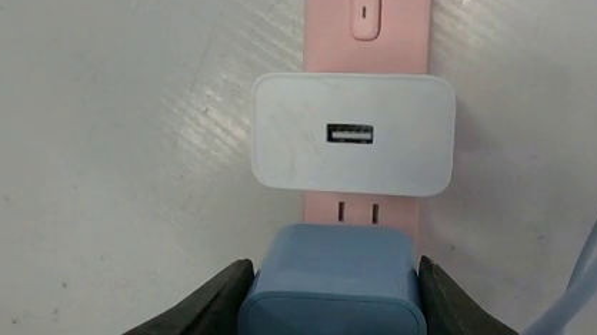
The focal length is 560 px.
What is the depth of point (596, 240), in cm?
21.8
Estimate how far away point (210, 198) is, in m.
0.246
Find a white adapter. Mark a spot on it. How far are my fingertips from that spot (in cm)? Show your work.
Where the fingertips would meet: pixel (334, 276), depth ≈ 14.9 cm
White adapter: pixel (373, 134), depth ≈ 14.6 cm
Forward = object depth − fingertip depth = 14.6 − 14.9 = -0.3 cm
Right of the fingertips ≈ 1.0 cm
Down from the fingertips ≈ -3.7 cm
Straight-line distance = √(forward² + right² + down²) = √((-0.3)² + 1.0² + (-3.7)²) = 3.8 cm
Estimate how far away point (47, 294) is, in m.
0.270
